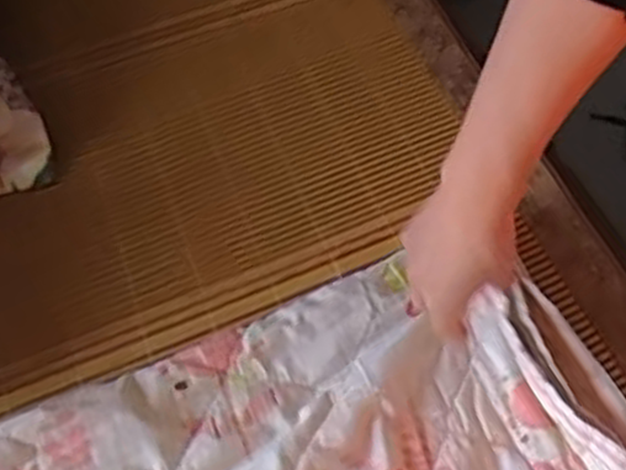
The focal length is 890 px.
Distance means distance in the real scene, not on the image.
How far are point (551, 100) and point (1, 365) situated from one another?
1.767 ft

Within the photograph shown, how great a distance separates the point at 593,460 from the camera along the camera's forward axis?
25.72 inches

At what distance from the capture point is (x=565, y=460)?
67.0 cm

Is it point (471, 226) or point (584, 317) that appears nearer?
point (471, 226)

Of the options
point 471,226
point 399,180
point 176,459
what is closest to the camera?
point 471,226

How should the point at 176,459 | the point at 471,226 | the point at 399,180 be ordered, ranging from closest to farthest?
the point at 471,226 < the point at 176,459 < the point at 399,180

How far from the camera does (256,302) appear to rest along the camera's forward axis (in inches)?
31.52

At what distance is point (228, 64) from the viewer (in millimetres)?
980

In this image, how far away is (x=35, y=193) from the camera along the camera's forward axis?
2.912 feet

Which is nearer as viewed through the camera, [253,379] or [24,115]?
[253,379]

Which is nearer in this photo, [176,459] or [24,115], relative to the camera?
[176,459]

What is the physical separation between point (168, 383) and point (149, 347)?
67mm

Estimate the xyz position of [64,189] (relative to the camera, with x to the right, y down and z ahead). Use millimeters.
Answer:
(-238, -47, 893)

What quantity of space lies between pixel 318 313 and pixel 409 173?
19.4 centimetres

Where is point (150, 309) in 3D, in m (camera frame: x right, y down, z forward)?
(-0.139, 0.061, 0.815)

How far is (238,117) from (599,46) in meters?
0.556

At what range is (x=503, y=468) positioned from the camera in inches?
26.76

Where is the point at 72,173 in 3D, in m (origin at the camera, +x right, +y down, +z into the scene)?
(-0.233, -0.063, 0.901)

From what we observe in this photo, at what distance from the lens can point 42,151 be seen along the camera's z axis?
0.898 metres

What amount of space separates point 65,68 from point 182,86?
0.123 m

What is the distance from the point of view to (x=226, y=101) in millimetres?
964

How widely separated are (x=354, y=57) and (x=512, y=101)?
50.0 cm

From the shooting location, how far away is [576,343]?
2.291 ft
